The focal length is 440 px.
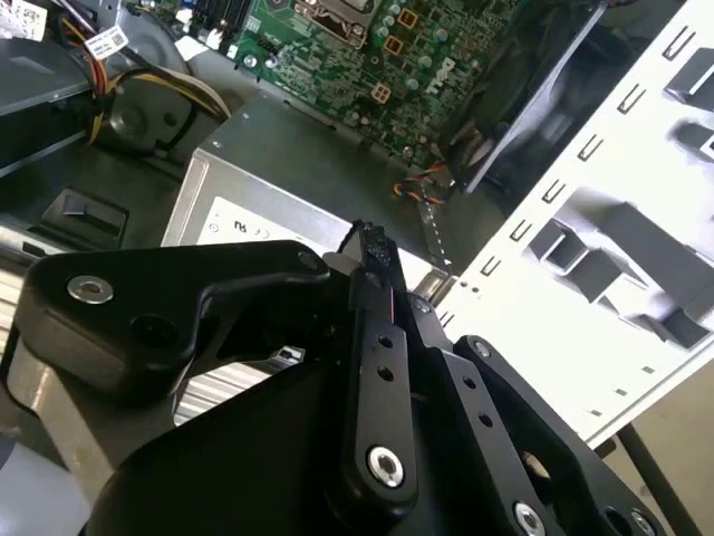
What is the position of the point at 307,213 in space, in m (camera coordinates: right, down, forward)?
(-0.024, -0.026, 0.216)

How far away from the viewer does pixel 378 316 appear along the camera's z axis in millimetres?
101

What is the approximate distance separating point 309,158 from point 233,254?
179 millimetres

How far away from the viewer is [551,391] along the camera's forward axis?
1.639 ft

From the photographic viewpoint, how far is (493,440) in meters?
0.077

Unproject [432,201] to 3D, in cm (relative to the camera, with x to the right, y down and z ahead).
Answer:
(5.1, -4.4, 29.5)

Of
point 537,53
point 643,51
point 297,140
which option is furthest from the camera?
point 297,140

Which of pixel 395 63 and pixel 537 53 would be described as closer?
pixel 537 53

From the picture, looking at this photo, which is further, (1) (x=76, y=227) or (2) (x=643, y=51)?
(1) (x=76, y=227)

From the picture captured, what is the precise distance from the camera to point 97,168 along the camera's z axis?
31.8 centimetres

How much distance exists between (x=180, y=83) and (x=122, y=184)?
8.6cm

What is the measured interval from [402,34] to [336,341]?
267 mm

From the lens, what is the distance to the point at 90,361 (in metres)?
0.064

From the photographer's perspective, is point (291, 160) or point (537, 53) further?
point (291, 160)

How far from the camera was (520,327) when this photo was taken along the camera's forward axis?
451 millimetres

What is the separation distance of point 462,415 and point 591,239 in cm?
36.8

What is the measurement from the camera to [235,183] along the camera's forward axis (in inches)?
8.21

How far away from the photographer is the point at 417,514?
0.065 m

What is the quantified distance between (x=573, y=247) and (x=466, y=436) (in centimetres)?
33.3

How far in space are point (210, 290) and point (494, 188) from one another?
0.550 feet

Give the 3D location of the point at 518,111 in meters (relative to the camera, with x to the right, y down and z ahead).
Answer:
(0.072, -0.069, 0.195)

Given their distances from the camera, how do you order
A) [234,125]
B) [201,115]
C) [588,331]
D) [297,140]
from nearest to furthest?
[234,125] < [297,140] < [201,115] < [588,331]

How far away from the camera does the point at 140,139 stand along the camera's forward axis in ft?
1.144
